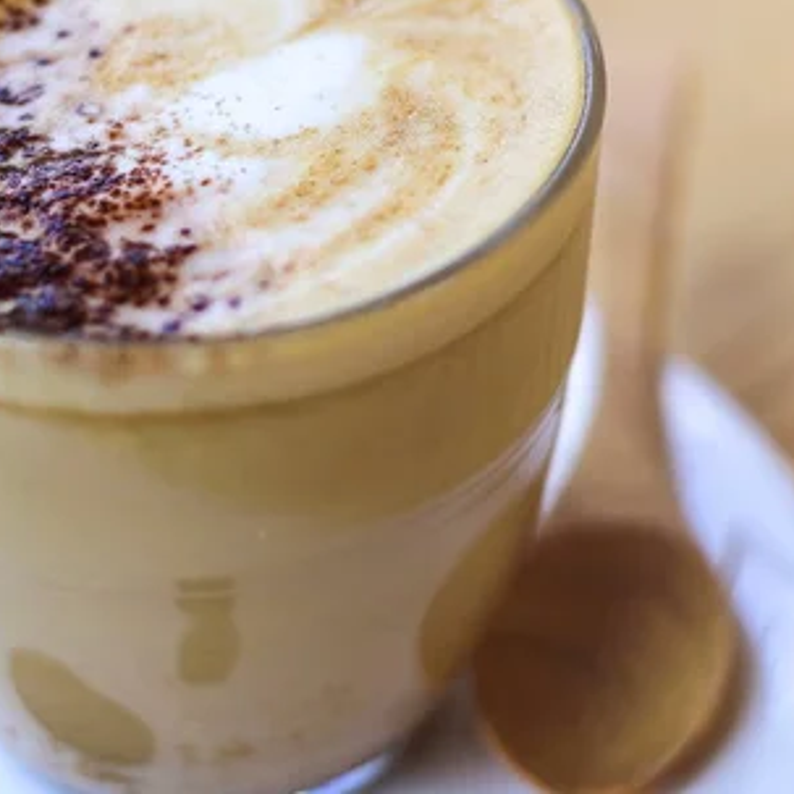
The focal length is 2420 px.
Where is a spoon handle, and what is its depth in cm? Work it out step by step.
Position in the image: (635, 297)
Endpoints: (619, 517), (651, 66)
Apparent size = √((651 - 619)² + (517 - 66)²) = 452 px
True size ≈ 6.1 cm
Depth = focal length × true size / apparent size = 2420 × 6.1 / 452 = 32.7 cm
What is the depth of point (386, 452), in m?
0.219
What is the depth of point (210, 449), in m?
0.211
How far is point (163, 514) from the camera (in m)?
0.214
